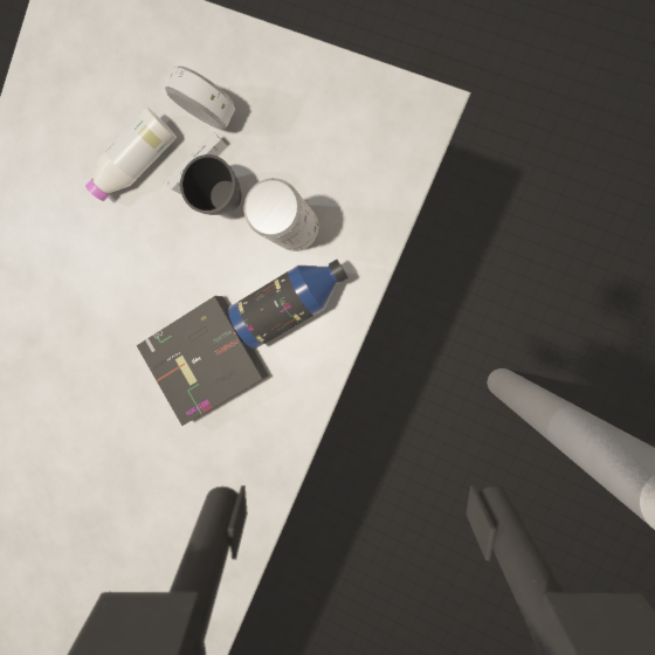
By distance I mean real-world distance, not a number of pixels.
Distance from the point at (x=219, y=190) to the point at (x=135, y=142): 4.8 inches
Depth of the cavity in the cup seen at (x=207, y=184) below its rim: 2.2 inches
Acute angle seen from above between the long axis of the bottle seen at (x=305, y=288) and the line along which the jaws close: 30°
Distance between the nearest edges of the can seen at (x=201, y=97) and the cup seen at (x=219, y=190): 1.8 inches
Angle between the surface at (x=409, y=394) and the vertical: 90°
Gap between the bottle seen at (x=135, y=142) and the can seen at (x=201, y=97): 1.3 inches
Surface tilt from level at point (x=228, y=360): 0°
